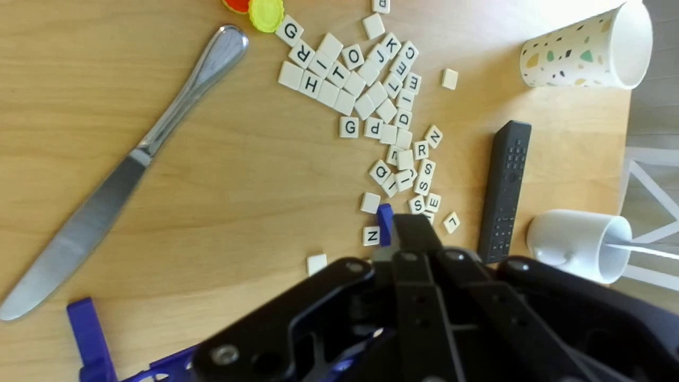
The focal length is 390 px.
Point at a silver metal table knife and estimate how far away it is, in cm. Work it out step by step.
Pixel: (71, 245)
Endpoints: (13, 319), (241, 31)
Size in the image = √((241 − 13)² + (319 − 31)²) = 367 px
Real size ≈ 25.2 cm
Distance from the camera = focal length × real size / size in the image = 390 × 25.2 / 367 = 26.8 cm
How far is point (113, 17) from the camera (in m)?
0.264
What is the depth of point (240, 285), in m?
0.333
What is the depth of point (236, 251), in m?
0.327
